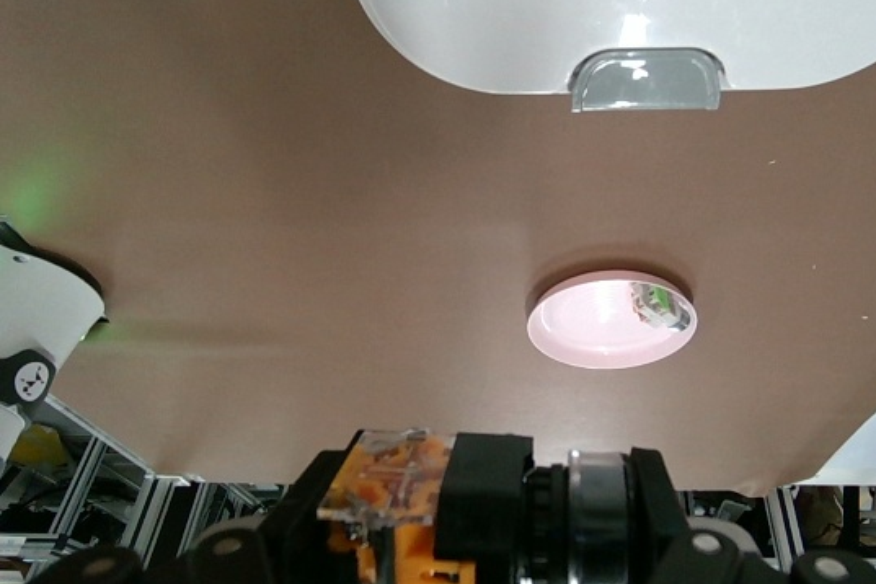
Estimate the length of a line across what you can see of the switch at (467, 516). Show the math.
True size ≈ 1.7 cm
Opposite edges: (435, 511), (519, 524)
Size in the image = sqrt((519 - 435)^2 + (524 - 511)^2) = 85 px
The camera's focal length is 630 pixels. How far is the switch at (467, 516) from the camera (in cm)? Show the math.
Depth = focal length * true size / size in the image = 630 * 1.7 / 85 = 12.6 cm
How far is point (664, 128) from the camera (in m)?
0.48
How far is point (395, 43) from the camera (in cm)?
25.5
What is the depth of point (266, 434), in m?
1.00
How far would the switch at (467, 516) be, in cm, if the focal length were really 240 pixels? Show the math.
Depth = focal length * true size / size in the image = 240 * 1.7 / 85 = 4.8 cm
